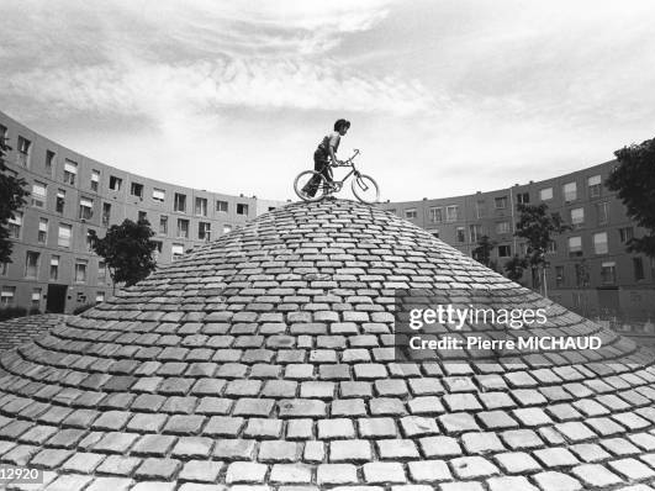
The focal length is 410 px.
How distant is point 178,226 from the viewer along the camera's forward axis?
39.9 m

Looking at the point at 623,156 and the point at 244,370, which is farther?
the point at 623,156

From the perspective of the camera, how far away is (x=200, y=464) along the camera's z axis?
3002mm

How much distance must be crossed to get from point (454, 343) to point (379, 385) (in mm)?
1088

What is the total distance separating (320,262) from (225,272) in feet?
4.37

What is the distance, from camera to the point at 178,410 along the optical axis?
3.50 metres

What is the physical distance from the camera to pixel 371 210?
7.20 m

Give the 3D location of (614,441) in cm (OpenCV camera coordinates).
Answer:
(243, 165, 343)

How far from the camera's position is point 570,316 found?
19.4 feet

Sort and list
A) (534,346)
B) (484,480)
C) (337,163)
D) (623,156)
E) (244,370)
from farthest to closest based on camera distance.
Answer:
(623,156), (337,163), (534,346), (244,370), (484,480)

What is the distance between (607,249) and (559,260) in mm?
4352

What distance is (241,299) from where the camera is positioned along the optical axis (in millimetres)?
4849

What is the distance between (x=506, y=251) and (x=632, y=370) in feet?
132

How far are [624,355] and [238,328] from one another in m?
4.80

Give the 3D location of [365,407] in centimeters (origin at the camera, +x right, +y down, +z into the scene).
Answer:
(32, 138, 345)

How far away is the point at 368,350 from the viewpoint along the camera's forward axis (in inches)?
159

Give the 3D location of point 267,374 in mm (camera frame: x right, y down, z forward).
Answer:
(-564, 1199, 3764)

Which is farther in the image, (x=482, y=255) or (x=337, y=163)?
(x=482, y=255)

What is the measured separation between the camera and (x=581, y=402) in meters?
3.82

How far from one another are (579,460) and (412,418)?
4.20 feet

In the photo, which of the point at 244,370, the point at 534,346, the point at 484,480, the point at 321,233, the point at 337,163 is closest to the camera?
the point at 484,480

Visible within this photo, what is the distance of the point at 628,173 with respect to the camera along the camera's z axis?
1909 centimetres
